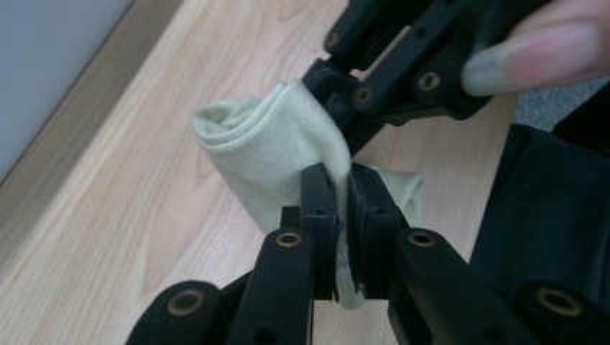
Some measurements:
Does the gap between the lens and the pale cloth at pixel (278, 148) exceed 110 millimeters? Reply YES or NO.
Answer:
NO
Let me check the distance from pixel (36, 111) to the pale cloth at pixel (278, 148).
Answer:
around 136 millimeters
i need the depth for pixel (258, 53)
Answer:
around 169 millimeters
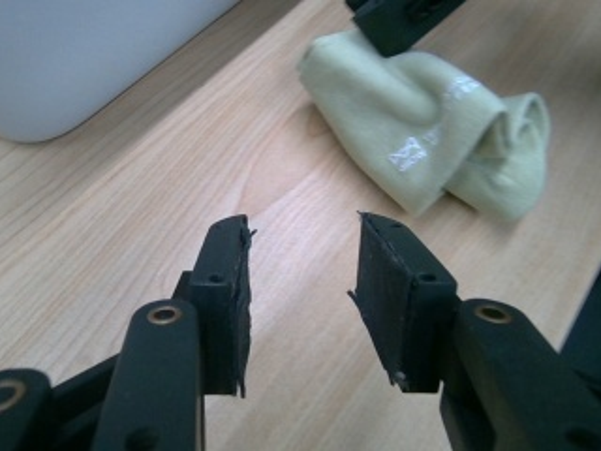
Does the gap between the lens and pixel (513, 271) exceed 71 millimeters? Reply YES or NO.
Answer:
YES
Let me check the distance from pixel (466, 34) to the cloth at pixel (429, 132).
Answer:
around 95 millimeters
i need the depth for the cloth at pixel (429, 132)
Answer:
around 173 millimeters
